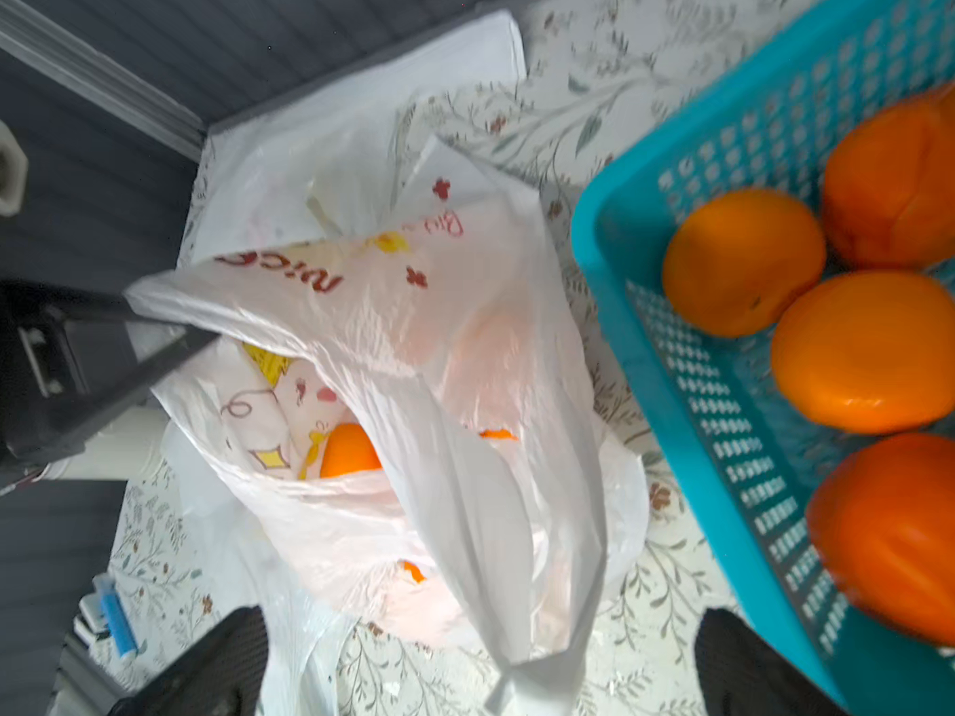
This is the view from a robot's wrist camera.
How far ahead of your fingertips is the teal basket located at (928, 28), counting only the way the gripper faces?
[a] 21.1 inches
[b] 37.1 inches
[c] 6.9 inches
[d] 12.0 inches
c
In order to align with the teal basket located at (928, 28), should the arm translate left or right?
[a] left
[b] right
b
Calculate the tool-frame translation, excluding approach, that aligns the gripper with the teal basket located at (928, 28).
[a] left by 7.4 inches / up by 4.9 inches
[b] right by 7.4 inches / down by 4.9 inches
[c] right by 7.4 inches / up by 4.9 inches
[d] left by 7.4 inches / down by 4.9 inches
c
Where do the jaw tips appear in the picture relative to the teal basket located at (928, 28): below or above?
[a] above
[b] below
b
